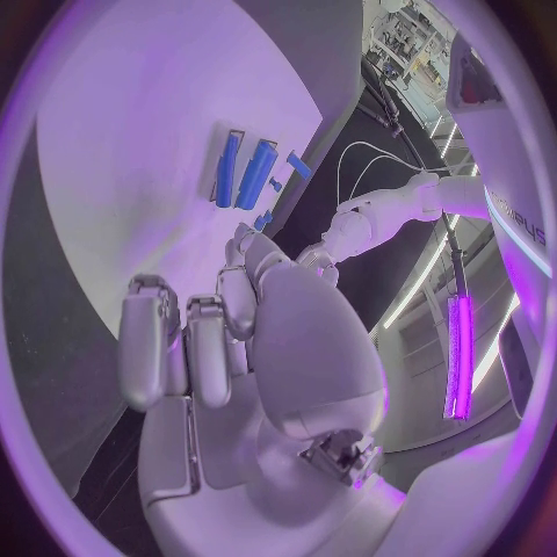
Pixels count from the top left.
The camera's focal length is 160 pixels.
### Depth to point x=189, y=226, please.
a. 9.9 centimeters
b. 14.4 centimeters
b. 14.4 centimeters

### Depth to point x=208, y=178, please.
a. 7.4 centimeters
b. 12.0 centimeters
b. 12.0 centimeters

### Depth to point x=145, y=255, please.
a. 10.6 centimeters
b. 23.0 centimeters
a. 10.6 centimeters

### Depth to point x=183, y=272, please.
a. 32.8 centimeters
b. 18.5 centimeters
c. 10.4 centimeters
b. 18.5 centimeters

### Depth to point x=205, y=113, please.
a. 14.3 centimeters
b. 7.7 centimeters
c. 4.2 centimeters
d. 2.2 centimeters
b. 7.7 centimeters

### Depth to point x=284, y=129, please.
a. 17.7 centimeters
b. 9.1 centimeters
a. 17.7 centimeters

